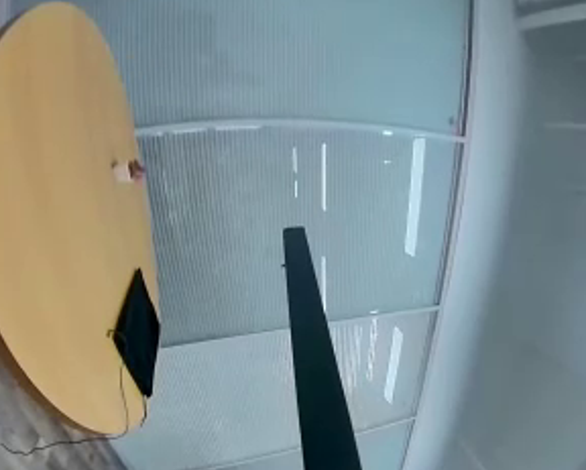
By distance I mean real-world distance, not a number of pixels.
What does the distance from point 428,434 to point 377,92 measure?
9.414ft

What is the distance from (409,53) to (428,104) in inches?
11.80

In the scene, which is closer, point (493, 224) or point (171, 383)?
point (171, 383)

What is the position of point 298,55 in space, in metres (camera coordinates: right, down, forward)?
(0.004, -0.889, 1.533)

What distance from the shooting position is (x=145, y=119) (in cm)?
144.3

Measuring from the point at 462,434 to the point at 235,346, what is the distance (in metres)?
2.732

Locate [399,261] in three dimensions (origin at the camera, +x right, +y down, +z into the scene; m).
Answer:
(0.667, 0.146, 1.875)

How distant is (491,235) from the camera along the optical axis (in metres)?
1.979

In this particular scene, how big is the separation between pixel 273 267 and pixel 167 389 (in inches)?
40.07

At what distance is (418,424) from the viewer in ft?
7.425

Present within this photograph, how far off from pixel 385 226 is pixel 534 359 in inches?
70.45

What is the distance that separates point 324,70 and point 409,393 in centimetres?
233.6

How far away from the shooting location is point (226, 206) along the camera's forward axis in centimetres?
160.7

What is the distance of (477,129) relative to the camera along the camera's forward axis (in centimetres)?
177.8

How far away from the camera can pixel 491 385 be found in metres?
2.302

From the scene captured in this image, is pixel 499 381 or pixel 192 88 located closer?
pixel 192 88

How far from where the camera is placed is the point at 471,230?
1.934 m

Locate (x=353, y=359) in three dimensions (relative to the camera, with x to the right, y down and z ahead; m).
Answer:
(0.403, 0.839, 1.953)

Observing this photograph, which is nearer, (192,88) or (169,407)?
(192,88)

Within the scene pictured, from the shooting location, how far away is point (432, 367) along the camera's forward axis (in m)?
2.138

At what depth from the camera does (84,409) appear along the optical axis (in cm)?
44.4
